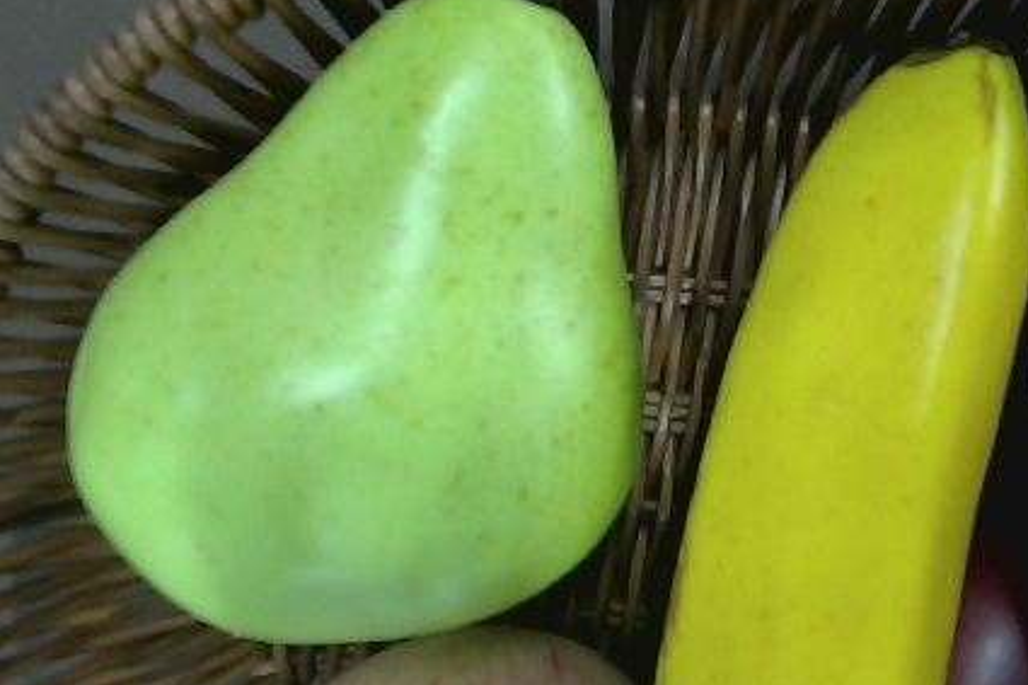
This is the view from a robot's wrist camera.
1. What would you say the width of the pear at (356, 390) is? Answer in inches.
3.1
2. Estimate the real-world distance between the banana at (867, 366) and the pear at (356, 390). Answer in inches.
2.4
